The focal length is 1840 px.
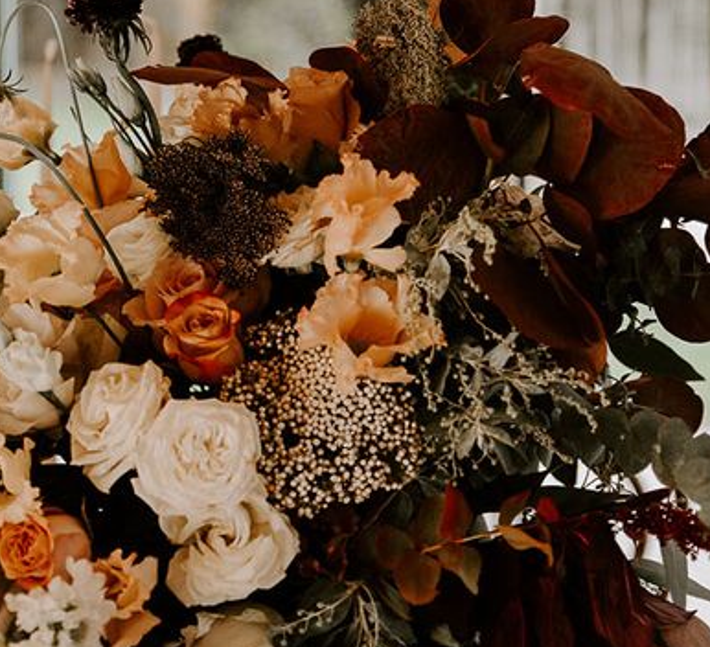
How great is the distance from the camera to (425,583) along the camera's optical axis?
1056mm

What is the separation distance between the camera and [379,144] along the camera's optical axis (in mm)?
1076

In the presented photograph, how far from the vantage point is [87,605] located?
1002mm

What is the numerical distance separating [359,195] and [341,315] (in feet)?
0.22

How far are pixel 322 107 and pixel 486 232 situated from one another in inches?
6.0

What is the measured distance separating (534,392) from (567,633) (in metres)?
0.14

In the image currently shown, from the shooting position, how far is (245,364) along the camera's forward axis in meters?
1.08

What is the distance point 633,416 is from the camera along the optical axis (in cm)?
108

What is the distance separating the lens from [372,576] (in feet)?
3.57

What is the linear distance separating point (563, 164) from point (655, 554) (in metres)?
1.12

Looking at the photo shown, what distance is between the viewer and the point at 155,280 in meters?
1.09

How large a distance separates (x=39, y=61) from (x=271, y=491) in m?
2.62

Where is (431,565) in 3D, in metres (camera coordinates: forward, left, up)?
(1.06, -0.04, -0.14)

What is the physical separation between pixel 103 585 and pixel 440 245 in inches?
10.7

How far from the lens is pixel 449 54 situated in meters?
1.18

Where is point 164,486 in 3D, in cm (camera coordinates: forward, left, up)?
(102, 11, -9)

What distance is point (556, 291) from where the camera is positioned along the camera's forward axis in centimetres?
108

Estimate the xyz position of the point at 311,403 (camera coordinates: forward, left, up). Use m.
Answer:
(1.04, 0.02, -0.05)
